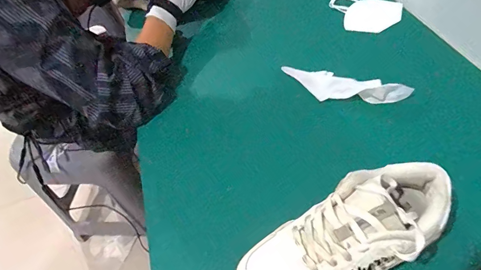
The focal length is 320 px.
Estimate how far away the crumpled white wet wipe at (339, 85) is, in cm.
55.4
